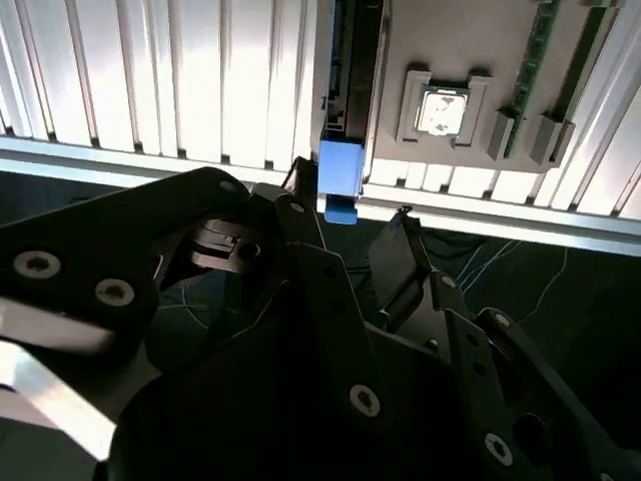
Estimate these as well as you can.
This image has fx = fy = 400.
What width must the gripper clear to close on the processor chip located at [442, 110]? Measure in cm. Return JSON.
=> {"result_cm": 3.4}
